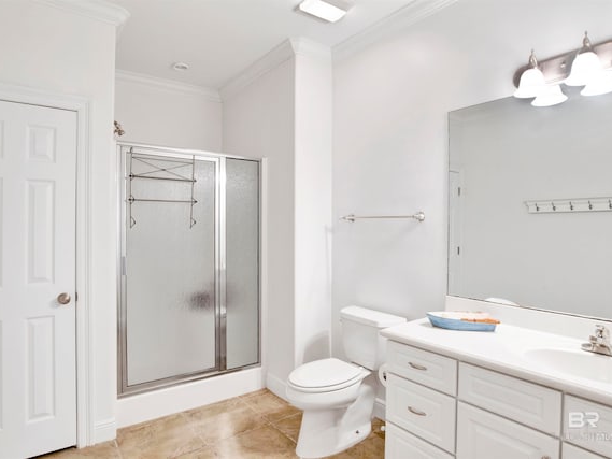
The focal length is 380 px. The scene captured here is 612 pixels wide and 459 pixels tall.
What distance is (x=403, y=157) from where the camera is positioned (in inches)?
94.1

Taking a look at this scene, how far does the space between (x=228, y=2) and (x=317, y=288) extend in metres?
2.00

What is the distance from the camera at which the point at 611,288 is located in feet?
5.16

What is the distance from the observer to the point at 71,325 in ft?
7.05

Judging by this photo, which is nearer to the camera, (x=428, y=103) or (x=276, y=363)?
(x=428, y=103)

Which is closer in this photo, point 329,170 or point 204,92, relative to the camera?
point 329,170

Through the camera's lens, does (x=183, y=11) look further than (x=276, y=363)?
No

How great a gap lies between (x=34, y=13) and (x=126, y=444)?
2.52 metres

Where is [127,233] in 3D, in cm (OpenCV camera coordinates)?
(-119, 3, 246)

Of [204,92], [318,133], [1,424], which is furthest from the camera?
[204,92]

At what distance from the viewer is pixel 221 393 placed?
281cm

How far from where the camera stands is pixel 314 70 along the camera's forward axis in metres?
2.82

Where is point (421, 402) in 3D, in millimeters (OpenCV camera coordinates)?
(500, 754, 1649)

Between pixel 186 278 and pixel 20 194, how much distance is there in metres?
1.13

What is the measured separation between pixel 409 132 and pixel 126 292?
2.10 metres

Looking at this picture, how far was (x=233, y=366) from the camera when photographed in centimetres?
293

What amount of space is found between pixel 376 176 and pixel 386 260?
1.86ft

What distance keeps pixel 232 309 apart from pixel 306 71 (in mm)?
1892

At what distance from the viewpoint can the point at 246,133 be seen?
3361mm

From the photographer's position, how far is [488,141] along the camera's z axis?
6.49 feet

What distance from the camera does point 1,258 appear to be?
1.96 metres

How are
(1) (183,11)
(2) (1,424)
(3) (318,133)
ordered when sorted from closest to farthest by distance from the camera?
(2) (1,424) → (1) (183,11) → (3) (318,133)

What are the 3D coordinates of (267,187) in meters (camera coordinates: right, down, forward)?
(-0.32, -0.34, 3.06)
